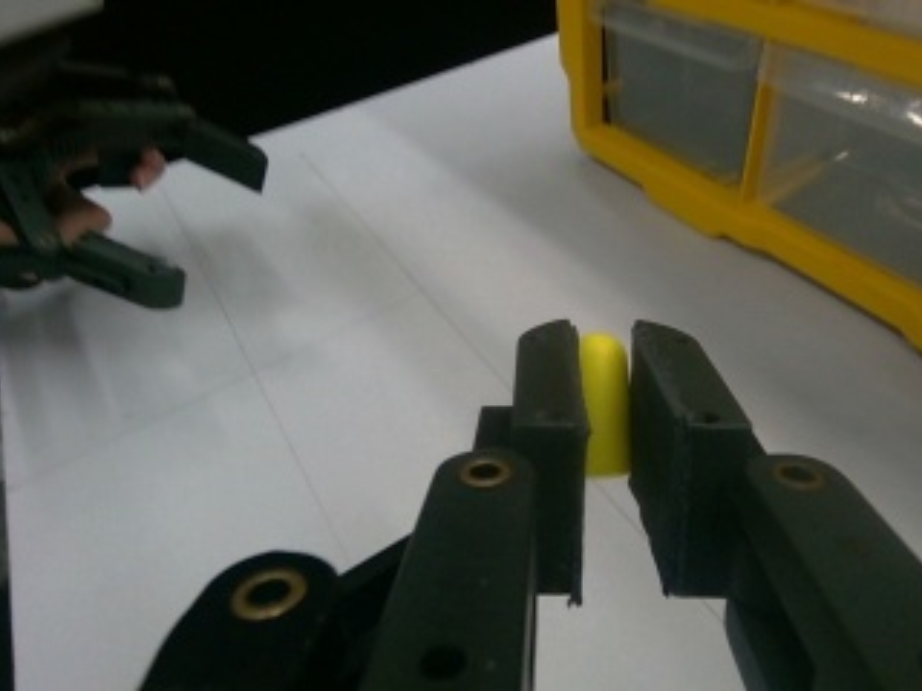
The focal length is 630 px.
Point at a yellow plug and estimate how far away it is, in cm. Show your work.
Location: (600, 393)
Endpoints: (602, 334), (610, 475)
Apparent size = sqrt((610 - 602)**2 + (475 - 334)**2) = 141 px
Actual size ~ 2.3 cm
Depth = focal length * actual size / apparent size = 630 * 2.3 / 141 = 10.3 cm
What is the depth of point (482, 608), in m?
0.051
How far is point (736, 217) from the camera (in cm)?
32.1
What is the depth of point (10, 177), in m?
0.248
